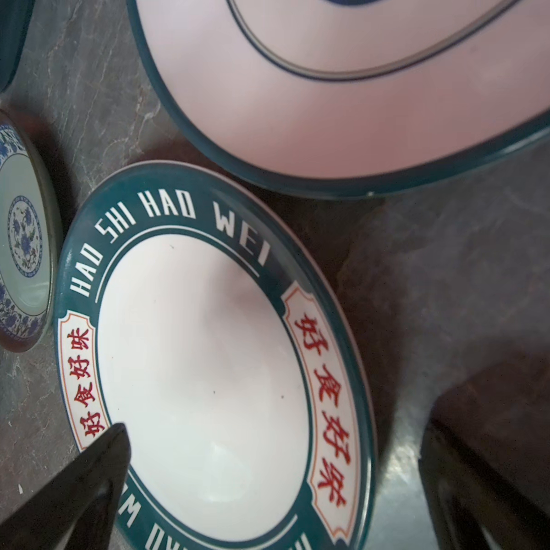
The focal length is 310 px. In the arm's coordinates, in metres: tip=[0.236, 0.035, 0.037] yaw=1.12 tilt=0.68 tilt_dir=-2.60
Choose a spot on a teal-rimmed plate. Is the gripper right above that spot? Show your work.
Teal-rimmed plate: pixel (207, 350)
Spot straight below the gripper: (300, 409)
Gap right in the image ≈ -0.046 m
Gap up in the image ≈ 0.011 m
Image right, in the arm's axes = (cos(yaw), sin(yaw)) = (cos(1.12), sin(1.12)) = (0.436, 0.900)
Image up, in the arm's axes = (-sin(yaw), cos(yaw)) = (-0.900, 0.436)
Move = gap right * image right + gap up * image up = -0.046 * (0.436, 0.900) + 0.011 * (-0.900, 0.436) = (-0.030, -0.037) m
Goal = tip + move = (0.236, 0.035) + (-0.030, -0.037) = (0.206, -0.002) m
Length of the move = sqrt((-0.030)^2 + (-0.037)^2) = 0.048 m
Lined up (within 0.02 m)? 0.048 >= 0.02, so no
